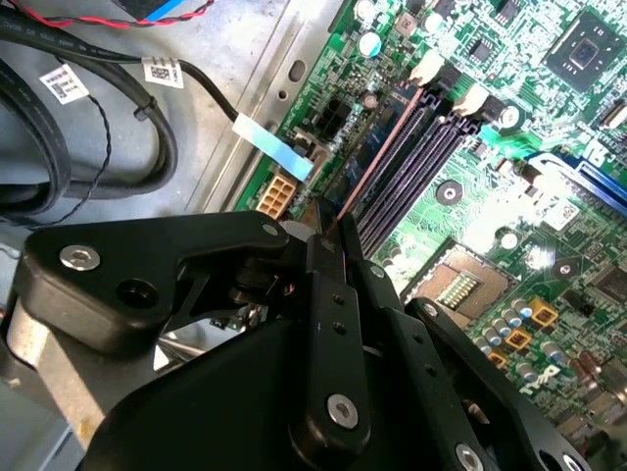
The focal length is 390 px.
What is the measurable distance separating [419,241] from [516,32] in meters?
0.094

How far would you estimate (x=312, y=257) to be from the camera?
11.2 cm

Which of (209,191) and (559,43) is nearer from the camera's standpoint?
(559,43)

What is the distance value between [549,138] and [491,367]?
113mm

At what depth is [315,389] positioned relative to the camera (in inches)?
2.56

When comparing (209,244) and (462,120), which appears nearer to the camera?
(209,244)

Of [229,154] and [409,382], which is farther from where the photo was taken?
[229,154]

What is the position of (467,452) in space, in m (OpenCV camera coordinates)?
(0.026, 0.037, 0.065)

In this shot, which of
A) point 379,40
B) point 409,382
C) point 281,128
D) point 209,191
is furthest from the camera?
point 209,191

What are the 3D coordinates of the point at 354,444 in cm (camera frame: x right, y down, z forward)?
(0.6, 3.2, 5.9)

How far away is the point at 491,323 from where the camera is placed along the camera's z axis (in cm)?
20.8

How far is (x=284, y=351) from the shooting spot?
8.0 cm

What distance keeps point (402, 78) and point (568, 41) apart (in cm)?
6.5

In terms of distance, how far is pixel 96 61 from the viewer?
0.145 metres

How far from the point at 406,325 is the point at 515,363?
165 mm

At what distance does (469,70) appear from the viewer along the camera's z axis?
154 mm

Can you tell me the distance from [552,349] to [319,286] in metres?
0.181

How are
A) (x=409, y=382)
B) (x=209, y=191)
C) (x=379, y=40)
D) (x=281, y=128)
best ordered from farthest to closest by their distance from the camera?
(x=209, y=191) > (x=281, y=128) > (x=379, y=40) > (x=409, y=382)

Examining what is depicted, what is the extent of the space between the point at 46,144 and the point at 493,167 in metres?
0.185

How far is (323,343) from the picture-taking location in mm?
76

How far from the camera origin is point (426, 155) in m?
0.164

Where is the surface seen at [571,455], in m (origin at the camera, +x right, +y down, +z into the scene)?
(0.053, 0.045, 0.079)

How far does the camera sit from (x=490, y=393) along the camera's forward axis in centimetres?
9.0
